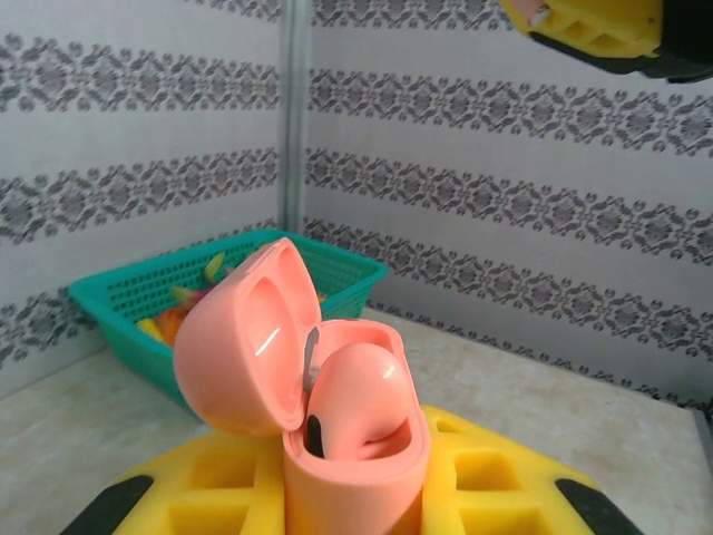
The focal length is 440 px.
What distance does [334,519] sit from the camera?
5.7cm

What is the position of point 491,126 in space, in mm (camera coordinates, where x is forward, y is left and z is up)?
(647, -212, 214)

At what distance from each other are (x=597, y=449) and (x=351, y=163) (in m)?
0.56

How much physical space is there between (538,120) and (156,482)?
2.204ft

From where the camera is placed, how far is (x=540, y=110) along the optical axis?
610 millimetres

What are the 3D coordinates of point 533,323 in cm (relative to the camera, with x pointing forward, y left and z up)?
(70.7, -29.8, -8.5)

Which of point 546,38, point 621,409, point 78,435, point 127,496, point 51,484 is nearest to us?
point 127,496

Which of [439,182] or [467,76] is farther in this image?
[439,182]

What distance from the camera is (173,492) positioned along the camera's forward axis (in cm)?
6.0

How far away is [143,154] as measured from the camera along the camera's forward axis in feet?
1.87

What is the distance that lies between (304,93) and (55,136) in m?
0.42

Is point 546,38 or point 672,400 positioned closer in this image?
point 546,38

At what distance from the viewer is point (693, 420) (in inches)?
21.17

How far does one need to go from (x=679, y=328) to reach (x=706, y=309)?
4.2 cm

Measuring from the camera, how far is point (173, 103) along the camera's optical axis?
0.59m

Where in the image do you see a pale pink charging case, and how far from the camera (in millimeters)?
(354, 456), 62 millimeters

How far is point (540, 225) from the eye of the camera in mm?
657

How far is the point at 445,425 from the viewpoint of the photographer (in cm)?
7.9
